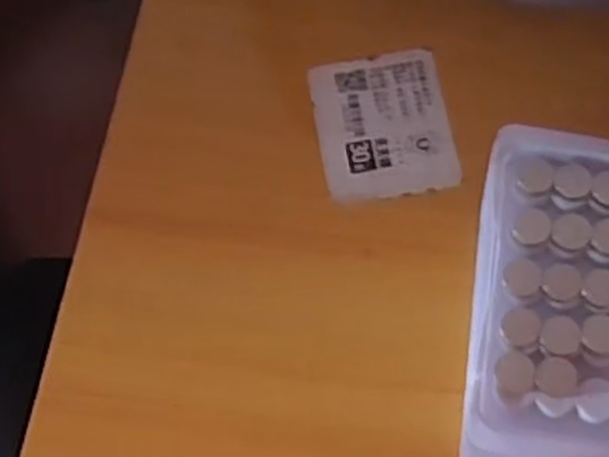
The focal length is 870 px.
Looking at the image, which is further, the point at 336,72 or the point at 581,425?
the point at 336,72

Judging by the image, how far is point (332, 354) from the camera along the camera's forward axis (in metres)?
0.297

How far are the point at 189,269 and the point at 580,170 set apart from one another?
139 mm

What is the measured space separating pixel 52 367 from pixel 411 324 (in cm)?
12.2

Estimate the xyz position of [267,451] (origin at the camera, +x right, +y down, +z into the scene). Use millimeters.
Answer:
(-12, 73, 288)

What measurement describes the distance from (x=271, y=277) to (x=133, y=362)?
2.14 inches

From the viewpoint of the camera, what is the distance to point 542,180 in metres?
0.253

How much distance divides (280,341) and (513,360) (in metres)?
0.091

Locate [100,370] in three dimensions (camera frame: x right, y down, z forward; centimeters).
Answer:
(-6.8, 4.8, 30.4)

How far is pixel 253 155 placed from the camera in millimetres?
324

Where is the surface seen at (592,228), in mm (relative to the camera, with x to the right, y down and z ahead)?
(84, 0, 246)

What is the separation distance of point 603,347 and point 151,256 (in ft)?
0.519

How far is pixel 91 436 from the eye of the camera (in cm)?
29.7

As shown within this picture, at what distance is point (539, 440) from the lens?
23.8 cm

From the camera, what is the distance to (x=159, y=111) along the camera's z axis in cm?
33.0

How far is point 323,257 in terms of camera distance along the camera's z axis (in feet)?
1.016

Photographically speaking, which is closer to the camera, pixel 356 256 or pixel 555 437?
pixel 555 437

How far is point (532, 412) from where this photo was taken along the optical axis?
0.782 ft

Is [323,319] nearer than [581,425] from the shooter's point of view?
No

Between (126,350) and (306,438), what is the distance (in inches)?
2.70

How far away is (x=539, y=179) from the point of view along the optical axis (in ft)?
0.831
